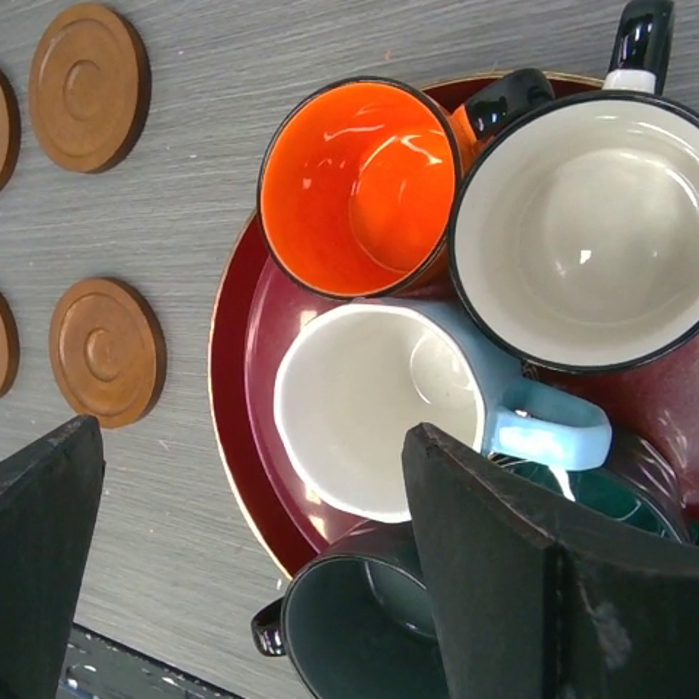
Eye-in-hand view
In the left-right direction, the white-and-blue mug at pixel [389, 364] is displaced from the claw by 6.3 cm right.
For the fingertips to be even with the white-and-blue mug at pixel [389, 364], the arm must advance 10.8 cm.
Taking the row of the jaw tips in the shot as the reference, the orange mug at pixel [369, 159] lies above it.
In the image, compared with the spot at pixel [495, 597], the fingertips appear higher.
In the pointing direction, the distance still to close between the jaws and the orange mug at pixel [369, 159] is 20.1 cm.
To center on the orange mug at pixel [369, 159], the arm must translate right.
